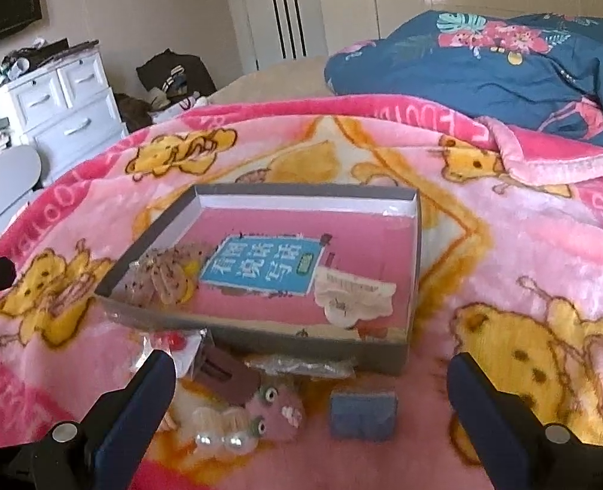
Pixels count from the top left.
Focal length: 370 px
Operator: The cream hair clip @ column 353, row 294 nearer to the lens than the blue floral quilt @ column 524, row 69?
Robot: Yep
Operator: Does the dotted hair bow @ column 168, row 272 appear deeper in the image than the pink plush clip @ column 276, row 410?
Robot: Yep
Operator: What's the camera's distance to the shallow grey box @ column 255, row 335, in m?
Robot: 0.273 meters
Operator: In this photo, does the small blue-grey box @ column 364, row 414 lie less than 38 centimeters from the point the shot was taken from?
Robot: Yep
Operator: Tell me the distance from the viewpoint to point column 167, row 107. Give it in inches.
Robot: 69.9 inches
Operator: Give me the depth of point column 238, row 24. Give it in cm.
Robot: 305.9 centimeters
